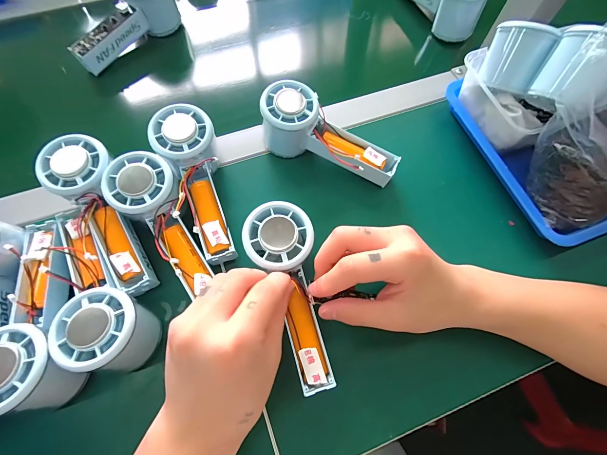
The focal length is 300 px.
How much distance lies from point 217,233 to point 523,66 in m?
0.33

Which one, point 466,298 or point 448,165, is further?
point 448,165

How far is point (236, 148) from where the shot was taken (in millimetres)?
356

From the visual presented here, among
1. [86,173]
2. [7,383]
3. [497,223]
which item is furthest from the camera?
[497,223]

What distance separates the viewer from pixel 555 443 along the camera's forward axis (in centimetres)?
79.5

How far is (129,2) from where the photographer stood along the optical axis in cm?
37.8

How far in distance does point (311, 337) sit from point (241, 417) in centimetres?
7.8

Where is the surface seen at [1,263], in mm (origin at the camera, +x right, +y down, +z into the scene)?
(-247, 29, 248)

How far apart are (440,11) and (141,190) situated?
44.1 cm

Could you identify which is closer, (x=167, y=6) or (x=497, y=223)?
(x=497, y=223)

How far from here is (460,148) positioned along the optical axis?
0.35 m

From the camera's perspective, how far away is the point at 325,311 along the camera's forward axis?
23.1 centimetres

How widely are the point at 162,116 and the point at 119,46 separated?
19.4 cm

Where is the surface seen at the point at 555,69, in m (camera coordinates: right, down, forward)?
(0.221, -0.138, 0.266)

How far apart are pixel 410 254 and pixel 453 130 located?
8.88 inches

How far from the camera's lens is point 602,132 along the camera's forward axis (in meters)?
0.25

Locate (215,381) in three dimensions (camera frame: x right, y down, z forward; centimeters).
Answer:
(-5.0, 8.8, 17.4)

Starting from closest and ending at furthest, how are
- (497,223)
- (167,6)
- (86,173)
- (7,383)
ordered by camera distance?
(7,383)
(86,173)
(497,223)
(167,6)

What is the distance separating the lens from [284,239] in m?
0.25

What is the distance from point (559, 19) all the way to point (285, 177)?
196.5 centimetres

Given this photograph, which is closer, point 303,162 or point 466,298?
point 466,298

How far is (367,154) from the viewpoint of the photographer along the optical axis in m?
0.31

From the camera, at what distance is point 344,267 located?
213 millimetres
